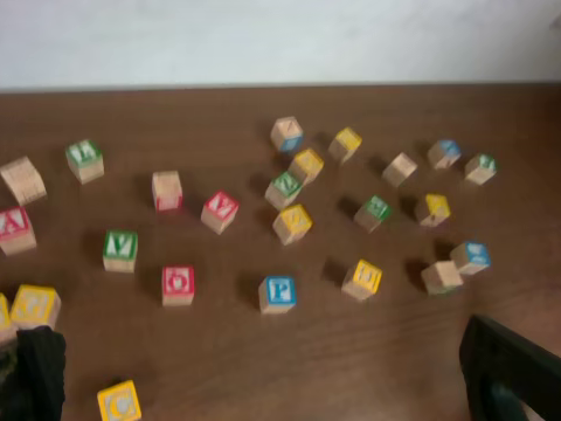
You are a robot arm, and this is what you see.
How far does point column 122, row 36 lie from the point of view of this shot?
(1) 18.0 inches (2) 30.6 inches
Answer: 1
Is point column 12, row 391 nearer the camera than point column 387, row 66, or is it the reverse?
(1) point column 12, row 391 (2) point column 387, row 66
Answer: 1
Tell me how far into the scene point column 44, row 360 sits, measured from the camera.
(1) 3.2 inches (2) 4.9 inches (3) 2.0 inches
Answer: 1
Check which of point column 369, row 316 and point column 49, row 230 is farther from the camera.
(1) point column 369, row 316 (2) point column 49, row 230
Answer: 1
